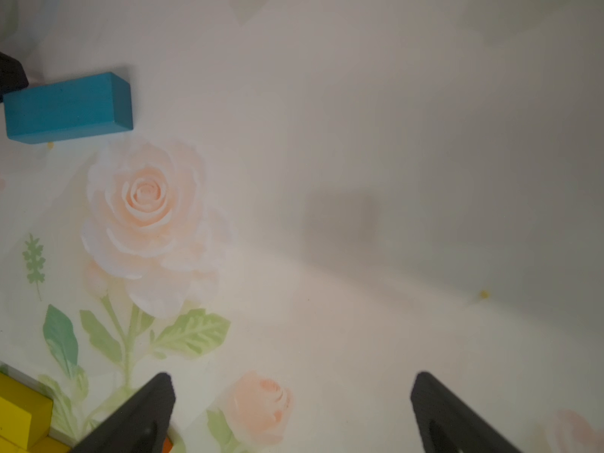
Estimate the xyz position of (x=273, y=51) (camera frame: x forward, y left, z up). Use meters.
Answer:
(0.152, 0.017, 0.096)

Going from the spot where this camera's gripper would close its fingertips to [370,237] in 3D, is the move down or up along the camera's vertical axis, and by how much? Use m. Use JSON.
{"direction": "up", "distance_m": 0.047}

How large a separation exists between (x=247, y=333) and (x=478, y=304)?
134 mm

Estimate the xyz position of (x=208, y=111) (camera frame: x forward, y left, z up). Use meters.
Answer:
(0.160, 0.059, 0.067)

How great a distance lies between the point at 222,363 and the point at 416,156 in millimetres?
169

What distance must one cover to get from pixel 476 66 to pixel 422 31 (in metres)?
0.03

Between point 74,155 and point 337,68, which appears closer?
point 337,68

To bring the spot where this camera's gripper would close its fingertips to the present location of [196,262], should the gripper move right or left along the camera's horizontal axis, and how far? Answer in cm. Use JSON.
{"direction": "left", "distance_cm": 6.8}

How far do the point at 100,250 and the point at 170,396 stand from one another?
13.9 cm

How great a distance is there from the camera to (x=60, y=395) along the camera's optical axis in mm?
193

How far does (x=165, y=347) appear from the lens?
0.569 feet

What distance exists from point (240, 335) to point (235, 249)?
0.05 metres

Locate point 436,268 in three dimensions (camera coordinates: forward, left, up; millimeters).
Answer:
(141, -73, -22)

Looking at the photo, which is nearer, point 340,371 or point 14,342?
point 340,371

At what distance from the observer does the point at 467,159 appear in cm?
13.6

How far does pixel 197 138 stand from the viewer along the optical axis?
0.531 feet

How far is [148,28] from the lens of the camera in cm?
16.6

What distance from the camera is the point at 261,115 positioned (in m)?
0.15

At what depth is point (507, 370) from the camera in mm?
137

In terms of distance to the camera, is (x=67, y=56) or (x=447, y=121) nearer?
(x=447, y=121)

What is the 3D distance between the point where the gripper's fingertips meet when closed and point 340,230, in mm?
79

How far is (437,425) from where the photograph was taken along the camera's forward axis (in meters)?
0.08

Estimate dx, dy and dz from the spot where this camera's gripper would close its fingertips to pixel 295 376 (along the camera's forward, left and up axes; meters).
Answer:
(0.064, 0.002, -0.035)

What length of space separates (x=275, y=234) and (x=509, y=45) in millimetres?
150

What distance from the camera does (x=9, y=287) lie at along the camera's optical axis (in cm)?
19.7
